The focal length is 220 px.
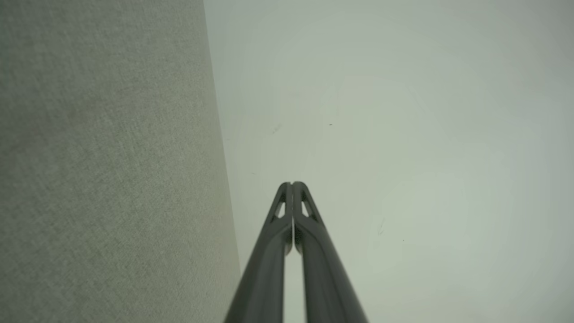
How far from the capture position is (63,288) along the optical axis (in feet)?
0.349

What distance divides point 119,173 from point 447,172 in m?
0.715

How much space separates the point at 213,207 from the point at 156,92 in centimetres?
16.7

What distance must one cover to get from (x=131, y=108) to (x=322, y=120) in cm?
47.5

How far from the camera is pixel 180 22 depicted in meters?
0.220

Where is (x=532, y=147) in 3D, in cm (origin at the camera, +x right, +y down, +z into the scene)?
(63.7, -1.6, 53.6)

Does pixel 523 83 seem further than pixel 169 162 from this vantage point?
Yes

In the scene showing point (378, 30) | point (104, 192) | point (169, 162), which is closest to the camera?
point (104, 192)

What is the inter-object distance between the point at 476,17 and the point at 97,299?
2.373 feet

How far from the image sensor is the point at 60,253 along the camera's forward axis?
0.106 metres

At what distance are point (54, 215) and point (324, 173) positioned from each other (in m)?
0.582

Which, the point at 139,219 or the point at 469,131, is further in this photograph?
the point at 469,131

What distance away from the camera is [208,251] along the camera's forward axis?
0.273 m

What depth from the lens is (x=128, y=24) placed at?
149 mm

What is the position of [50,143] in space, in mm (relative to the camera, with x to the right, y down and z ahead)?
(-114, -5, 102)

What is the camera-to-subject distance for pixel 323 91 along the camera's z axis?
54.6 centimetres

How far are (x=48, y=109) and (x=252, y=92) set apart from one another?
18.98 inches

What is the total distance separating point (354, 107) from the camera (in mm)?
555

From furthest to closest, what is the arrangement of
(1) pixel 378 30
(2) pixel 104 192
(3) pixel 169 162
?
(1) pixel 378 30 → (3) pixel 169 162 → (2) pixel 104 192

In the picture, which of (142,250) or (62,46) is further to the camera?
(142,250)

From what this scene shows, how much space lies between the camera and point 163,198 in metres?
0.185

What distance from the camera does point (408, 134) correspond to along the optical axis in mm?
567

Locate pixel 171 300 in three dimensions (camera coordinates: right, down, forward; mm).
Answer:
(-105, 135, 197)
